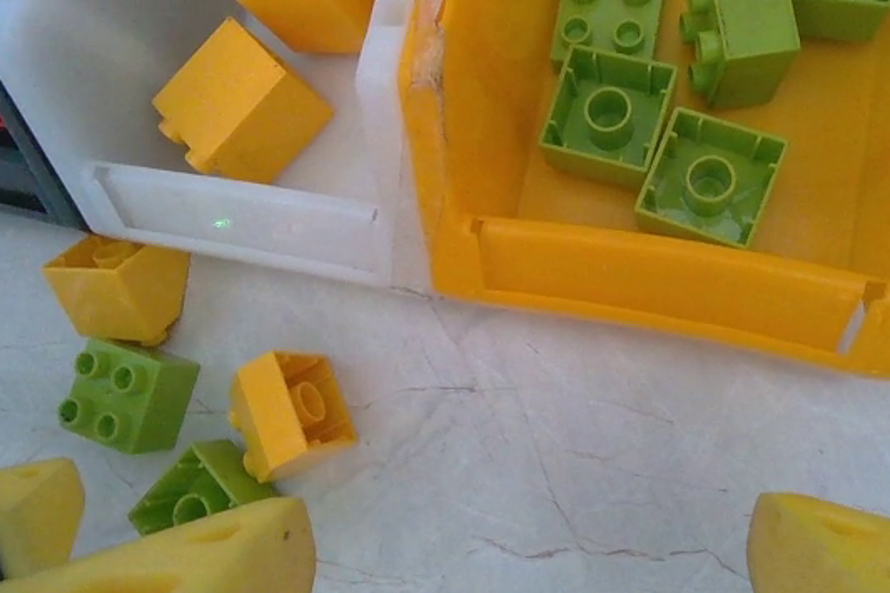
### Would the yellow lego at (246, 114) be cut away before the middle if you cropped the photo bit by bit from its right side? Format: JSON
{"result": "no"}

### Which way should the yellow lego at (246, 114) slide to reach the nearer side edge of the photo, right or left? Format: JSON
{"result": "left"}

